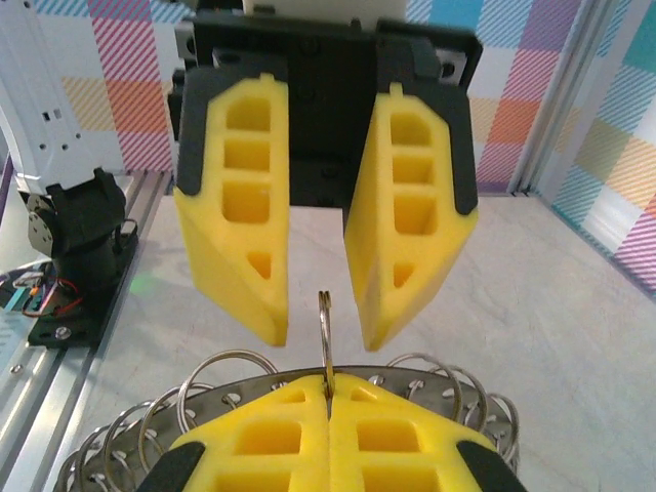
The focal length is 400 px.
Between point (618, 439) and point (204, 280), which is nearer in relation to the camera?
point (204, 280)

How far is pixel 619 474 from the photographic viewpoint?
35.8cm

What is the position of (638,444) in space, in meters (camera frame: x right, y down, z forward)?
(0.302, 0.189, 0.383)

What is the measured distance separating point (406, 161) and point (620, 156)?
0.733 m

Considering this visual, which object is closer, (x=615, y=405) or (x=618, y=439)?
(x=618, y=439)

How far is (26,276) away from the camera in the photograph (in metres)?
0.485

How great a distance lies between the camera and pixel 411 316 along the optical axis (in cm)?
9.7

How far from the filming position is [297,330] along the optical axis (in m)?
0.463

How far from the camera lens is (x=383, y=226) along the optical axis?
96 mm

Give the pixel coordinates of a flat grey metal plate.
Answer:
(433, 381)

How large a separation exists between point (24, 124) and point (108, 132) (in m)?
0.376

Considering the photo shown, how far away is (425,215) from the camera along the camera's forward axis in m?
0.103

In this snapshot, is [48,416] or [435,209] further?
[48,416]

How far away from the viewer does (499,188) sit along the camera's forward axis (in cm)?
88.5

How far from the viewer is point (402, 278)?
0.312ft

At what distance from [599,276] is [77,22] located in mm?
863

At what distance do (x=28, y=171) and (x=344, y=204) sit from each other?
0.354 m

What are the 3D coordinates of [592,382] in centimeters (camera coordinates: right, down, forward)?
(29.5, 14.8, 43.7)
